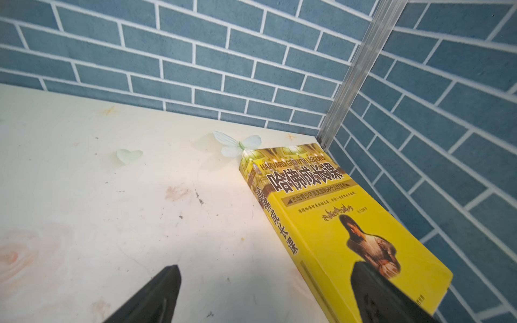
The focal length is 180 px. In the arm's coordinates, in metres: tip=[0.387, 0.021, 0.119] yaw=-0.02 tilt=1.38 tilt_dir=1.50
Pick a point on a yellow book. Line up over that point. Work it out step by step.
Yellow book: pixel (349, 218)
Going straight down, the gripper lands: below the picture
Error right in the picture ≈ 0.143 m
Error up in the picture ≈ 0.116 m
Picture right, in the arm's axes = (cos(yaw), sin(yaw)) = (cos(-0.02), sin(-0.02)) = (1.000, -0.020)
Picture up, in the arm's axes = (-sin(yaw), cos(yaw)) = (0.020, 1.000)
Move = error right * picture right + error up * picture up = 0.143 * (1.000, -0.020) + 0.116 * (0.020, 1.000) = (0.145, 0.113) m
Goal = tip + move = (0.387, 0.021) + (0.145, 0.113) = (0.532, 0.134) m
Length of the move = sqrt(0.145^2 + 0.113^2) = 0.184 m
Lined up before moving (within 0.02 m)? 0.184 >= 0.02, so no
